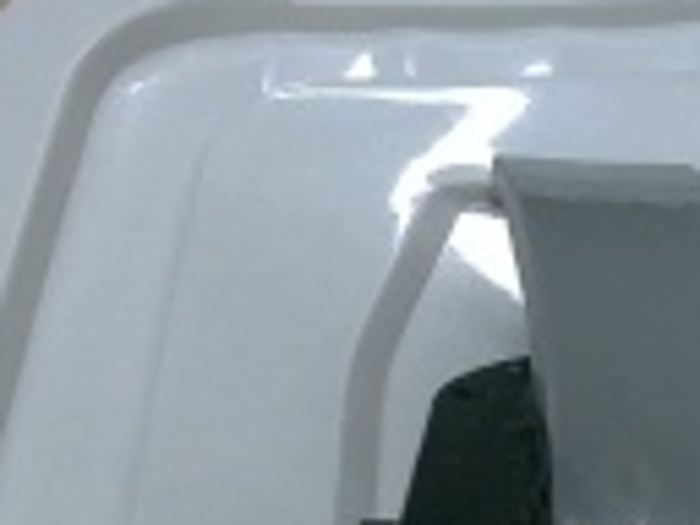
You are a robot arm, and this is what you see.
Operator: If you measured straight from point (x=566, y=407) to point (x=582, y=314) with a ruler, what would you get?
Robot: 0.013 m
Operator: Length of the straight line joining point (x=451, y=483) and point (x=511, y=489)?
Robot: 0.005 m
Operator: what depth is point (x=609, y=445) at
(a) 0.009 m
(b) 0.088 m
(c) 0.041 m
(d) 0.019 m
Robot: (b)
Operator: Estimate how far from the lens point (x=609, y=467) is.
(a) 0.086 m
(b) 0.046 m
Robot: (a)
